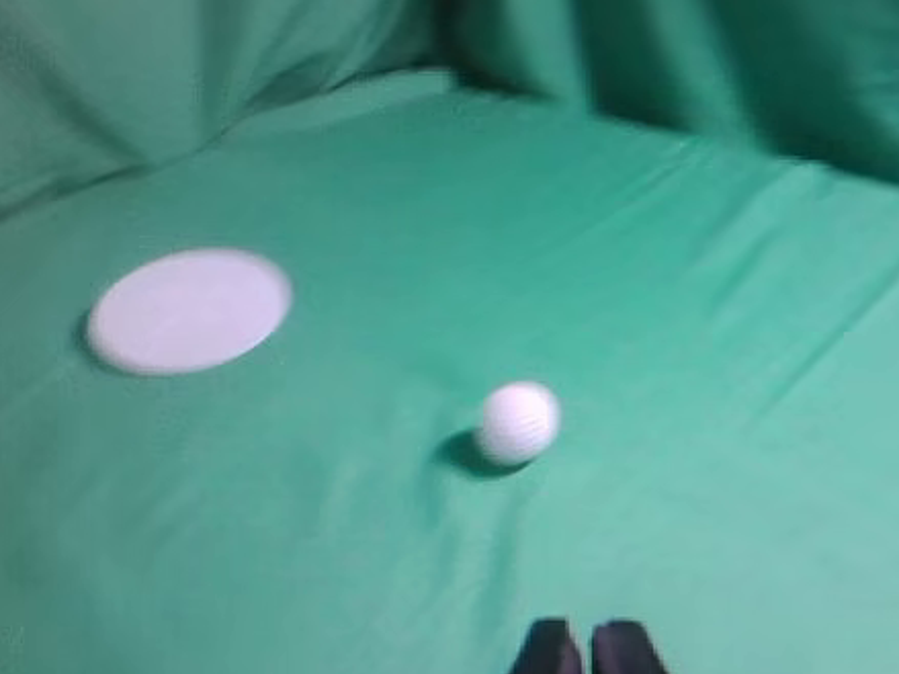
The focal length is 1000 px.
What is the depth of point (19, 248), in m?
0.773
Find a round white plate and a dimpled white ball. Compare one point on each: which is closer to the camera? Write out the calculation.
Round white plate: pixel (187, 312), depth ≈ 66.0 cm
Dimpled white ball: pixel (521, 414), depth ≈ 50.0 cm
Depths: 50.0 < 66.0
Closer to the camera: dimpled white ball
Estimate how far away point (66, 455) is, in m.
0.560
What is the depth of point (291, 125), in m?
0.936
